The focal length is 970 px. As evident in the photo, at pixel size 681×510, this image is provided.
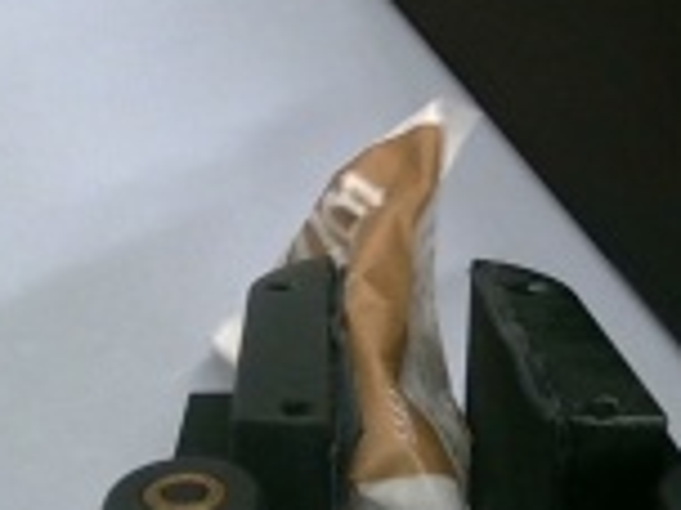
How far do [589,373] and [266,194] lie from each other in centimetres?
7.5

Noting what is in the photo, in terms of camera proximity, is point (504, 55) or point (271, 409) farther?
point (504, 55)

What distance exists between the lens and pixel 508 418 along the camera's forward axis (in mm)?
84

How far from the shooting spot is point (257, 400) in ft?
0.250

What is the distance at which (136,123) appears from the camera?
5.68 inches

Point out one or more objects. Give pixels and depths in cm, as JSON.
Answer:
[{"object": "brown-and-white sachet", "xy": [392, 342], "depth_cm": 9.6}]

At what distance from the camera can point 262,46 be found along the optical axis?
155 mm

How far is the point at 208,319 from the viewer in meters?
0.135

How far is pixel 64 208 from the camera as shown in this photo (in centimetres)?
13.6

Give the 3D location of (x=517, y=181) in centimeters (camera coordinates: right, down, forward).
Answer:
(2.8, -1.2, 15.6)

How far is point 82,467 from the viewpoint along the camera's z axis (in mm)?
123

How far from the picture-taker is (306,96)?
0.153m

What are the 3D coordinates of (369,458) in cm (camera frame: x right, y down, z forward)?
(0.3, 1.9, 9.0)

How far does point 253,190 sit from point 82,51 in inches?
1.32

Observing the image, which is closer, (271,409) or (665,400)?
(271,409)

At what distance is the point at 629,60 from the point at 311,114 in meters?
0.049
